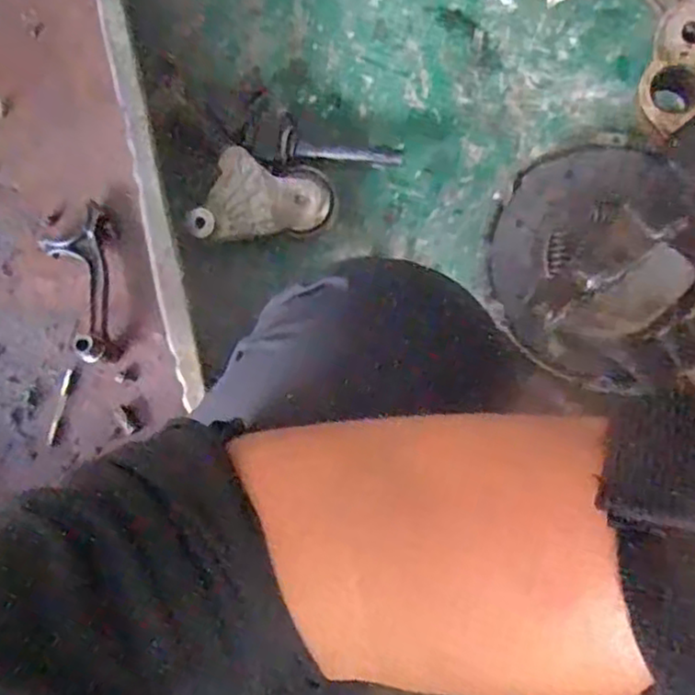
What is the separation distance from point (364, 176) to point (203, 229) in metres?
0.17

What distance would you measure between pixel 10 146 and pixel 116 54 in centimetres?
19.7

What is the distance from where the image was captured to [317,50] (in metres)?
0.74

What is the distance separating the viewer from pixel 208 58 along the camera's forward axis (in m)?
0.70

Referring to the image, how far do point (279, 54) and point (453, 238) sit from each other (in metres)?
0.27

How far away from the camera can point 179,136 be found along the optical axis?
2.128 ft

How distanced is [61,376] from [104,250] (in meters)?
0.13

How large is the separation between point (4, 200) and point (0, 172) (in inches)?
1.43

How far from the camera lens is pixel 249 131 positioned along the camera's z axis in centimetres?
68.9

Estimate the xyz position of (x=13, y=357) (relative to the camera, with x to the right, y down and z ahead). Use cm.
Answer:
(-33.6, 1.0, 69.7)

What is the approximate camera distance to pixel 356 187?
27.57 inches

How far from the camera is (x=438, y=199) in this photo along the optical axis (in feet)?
2.32

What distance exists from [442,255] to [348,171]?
12.7 cm

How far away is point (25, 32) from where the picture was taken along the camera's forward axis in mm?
750

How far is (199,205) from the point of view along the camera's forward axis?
26.18 inches

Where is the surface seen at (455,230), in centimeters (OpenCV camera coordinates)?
(10.9, -11.9, 70.1)

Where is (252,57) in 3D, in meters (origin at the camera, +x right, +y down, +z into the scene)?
(-0.099, -0.302, 0.721)

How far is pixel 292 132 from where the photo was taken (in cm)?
70.0
